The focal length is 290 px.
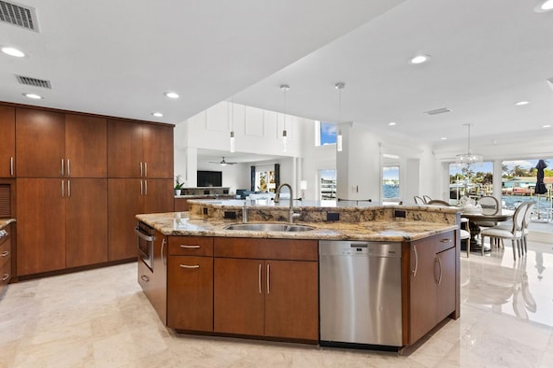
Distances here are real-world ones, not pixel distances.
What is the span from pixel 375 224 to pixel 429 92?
208 centimetres

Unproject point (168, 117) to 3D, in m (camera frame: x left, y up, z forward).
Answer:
(1.61, 1.00, 4.31)

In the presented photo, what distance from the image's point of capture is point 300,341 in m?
2.20

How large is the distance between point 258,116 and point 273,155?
4.56 ft

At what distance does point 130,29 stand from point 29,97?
240 centimetres

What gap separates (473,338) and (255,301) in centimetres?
176

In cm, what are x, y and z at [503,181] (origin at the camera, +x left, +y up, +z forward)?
(-545, 6, 699)

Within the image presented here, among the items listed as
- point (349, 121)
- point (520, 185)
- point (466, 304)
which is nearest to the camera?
point (466, 304)

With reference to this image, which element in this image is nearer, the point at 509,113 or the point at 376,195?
the point at 509,113

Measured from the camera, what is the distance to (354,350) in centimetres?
216

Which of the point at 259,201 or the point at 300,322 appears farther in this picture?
the point at 259,201

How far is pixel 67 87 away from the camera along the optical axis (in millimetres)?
2952

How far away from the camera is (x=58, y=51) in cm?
215

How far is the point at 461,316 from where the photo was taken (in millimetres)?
2731

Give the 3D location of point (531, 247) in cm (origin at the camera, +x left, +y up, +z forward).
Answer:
(-492, -123, 563)

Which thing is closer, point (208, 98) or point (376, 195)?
point (208, 98)

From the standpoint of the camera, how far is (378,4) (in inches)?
62.6

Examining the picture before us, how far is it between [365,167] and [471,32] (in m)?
3.78

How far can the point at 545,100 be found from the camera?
13.1ft

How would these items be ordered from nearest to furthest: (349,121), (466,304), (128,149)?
(466,304), (128,149), (349,121)

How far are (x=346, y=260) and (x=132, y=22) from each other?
2.11 meters

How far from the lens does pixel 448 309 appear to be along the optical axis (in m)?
2.55

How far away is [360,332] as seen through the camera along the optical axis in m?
2.11
